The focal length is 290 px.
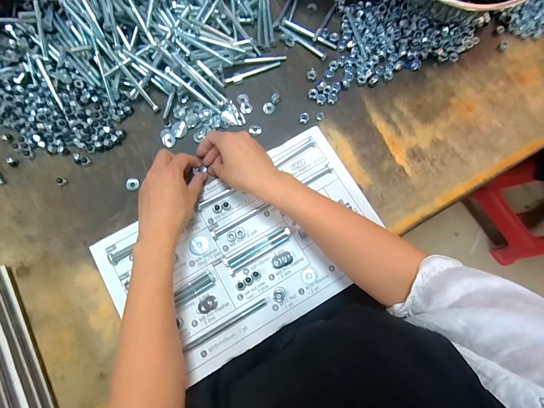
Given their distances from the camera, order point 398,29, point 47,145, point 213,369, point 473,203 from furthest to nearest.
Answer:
point 473,203 > point 398,29 > point 47,145 > point 213,369

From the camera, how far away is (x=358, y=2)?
51.9 centimetres

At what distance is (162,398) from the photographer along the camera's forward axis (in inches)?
11.90

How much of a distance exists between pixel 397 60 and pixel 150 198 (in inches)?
18.12

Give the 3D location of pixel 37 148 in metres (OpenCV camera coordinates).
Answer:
(-0.373, -0.088, 0.454)

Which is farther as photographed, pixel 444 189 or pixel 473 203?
pixel 473 203

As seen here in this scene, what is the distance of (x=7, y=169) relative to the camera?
452 millimetres

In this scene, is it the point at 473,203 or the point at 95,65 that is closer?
the point at 95,65

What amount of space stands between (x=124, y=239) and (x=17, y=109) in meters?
0.276

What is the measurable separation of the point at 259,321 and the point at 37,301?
323 millimetres

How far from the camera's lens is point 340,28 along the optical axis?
0.507 m

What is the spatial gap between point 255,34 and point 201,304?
0.458 metres

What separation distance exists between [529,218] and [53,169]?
161.6 centimetres

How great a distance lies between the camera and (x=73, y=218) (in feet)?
1.452

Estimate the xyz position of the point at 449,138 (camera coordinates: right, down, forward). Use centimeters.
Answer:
(29.6, -10.9, 47.5)

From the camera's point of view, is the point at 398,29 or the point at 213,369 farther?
the point at 398,29

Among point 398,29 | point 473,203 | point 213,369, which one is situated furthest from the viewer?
point 473,203

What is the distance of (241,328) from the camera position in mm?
404

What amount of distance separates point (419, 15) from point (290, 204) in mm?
417

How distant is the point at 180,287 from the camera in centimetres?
41.3

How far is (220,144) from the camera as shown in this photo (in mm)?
392

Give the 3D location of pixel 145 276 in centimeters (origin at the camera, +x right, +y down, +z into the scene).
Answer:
(-14.9, 8.5, 33.8)

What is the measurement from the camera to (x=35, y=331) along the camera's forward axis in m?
0.403
